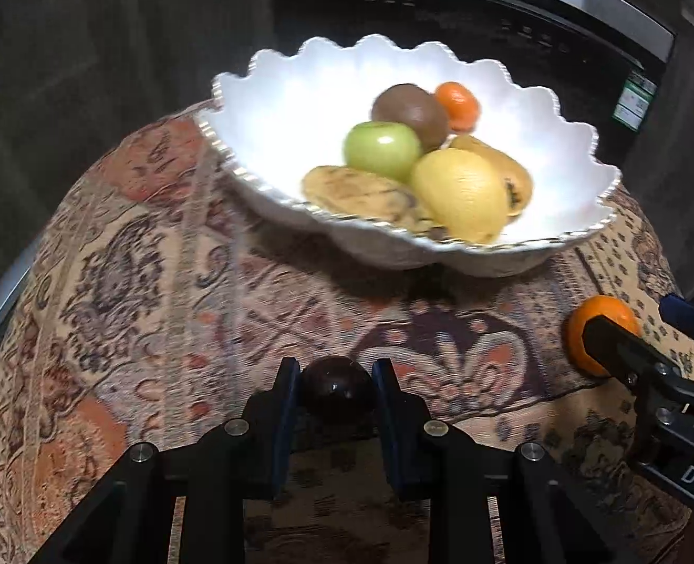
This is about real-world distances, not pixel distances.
Any idea how far point x=389, y=45 is from point x=176, y=272? -> roughly 289mm
Depth reading at point x=396, y=545? -> roughly 100mm
How far into the scene is point x=389, y=45, counting from the camera? -> roughly 262mm
Which is farther away in this picture, point x=308, y=241 or point x=356, y=180? -> point x=308, y=241
Estimate, in the real 3D scene, the distance from point x=348, y=135 to point x=396, y=545. -> roughly 213mm
Tell me how far into the scene point x=176, y=272 sits, measured from the camera. -> roughly 172mm
how far apart point x=356, y=180 and point x=308, y=241 -> roughly 50mm
Say the depth of point x=258, y=111. -> roughly 203mm
